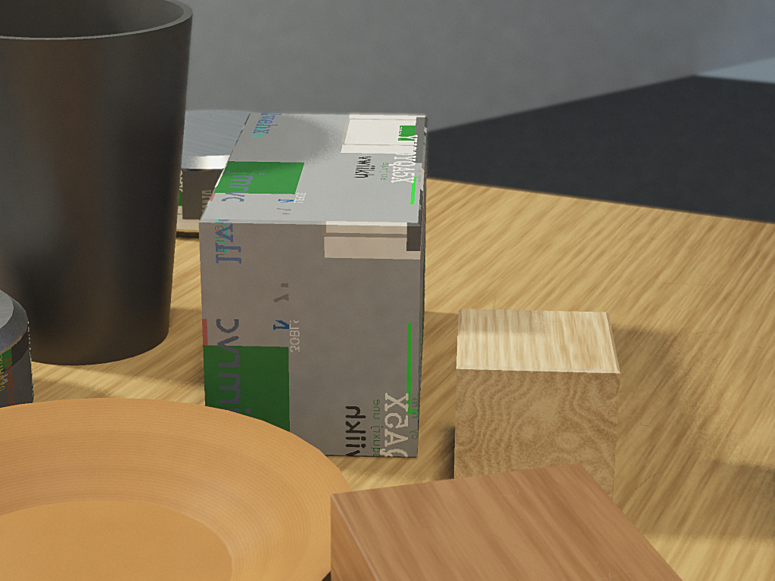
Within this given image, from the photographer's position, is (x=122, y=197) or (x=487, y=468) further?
(x=122, y=197)

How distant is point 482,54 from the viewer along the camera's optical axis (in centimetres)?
448.9

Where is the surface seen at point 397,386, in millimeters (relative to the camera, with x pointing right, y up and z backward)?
(3, -28, -487)

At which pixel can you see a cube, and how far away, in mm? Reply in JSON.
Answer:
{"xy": [536, 393], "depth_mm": 451}

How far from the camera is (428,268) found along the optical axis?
0.65 meters

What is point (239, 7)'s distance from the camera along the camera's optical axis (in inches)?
155.10

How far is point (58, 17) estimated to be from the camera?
1.919 feet

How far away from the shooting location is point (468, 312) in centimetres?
48.7

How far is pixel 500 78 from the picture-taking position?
455.7cm

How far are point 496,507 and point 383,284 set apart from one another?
11.9 centimetres

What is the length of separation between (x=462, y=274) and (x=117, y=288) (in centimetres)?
15.2

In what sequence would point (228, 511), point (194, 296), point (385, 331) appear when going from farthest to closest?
1. point (194, 296)
2. point (385, 331)
3. point (228, 511)

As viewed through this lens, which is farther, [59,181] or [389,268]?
[59,181]

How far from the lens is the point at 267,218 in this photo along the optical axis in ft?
1.55

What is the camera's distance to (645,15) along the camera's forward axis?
4866mm

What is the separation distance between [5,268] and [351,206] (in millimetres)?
135

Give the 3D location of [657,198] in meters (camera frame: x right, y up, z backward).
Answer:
(0.629, 0.214, -3.882)

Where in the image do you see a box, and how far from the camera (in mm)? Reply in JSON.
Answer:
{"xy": [319, 280], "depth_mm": 477}

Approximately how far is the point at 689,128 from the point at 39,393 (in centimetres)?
407.2
